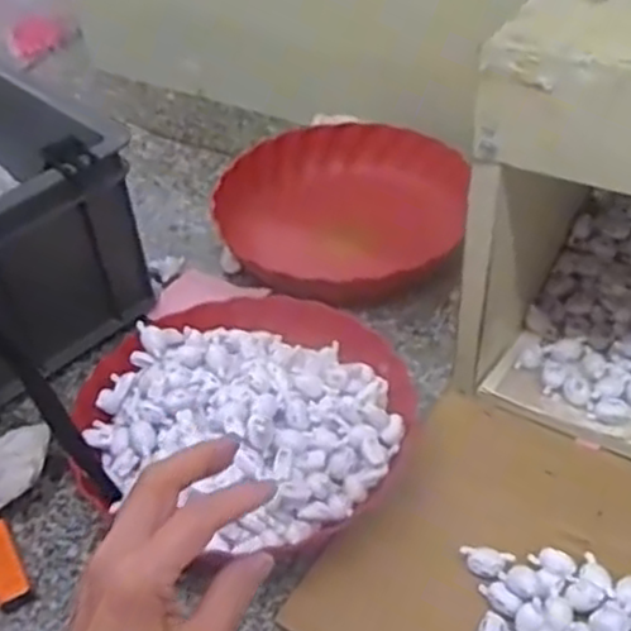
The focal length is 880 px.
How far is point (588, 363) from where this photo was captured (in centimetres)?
68.1

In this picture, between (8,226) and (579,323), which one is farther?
(579,323)

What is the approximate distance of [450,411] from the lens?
0.675 metres

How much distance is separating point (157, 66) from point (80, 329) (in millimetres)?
476

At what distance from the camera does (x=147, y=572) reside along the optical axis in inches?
14.88

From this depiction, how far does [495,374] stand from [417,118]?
320mm

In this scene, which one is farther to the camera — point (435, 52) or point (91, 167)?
point (435, 52)

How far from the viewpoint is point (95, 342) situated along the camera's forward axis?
763 millimetres

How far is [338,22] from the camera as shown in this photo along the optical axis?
90.9 centimetres

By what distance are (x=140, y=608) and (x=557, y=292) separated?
1.557 ft

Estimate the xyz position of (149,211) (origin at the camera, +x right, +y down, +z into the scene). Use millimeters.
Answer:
(-173, -108, 928)

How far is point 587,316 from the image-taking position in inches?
28.19

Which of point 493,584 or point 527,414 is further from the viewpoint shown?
point 527,414

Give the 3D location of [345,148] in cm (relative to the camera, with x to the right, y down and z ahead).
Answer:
(3.1, -17.1, 91.7)

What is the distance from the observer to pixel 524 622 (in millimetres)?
523

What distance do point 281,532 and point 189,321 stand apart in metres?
0.222

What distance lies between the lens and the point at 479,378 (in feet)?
2.237

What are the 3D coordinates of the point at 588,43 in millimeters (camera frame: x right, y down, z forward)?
(150, -149, 491)

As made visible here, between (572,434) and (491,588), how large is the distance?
15.2 cm

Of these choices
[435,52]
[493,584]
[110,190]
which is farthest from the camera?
[435,52]

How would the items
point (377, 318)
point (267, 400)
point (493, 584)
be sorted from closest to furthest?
point (493, 584), point (267, 400), point (377, 318)

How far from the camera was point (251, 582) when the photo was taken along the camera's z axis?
1.346 feet

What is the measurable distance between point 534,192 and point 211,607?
16.25 inches
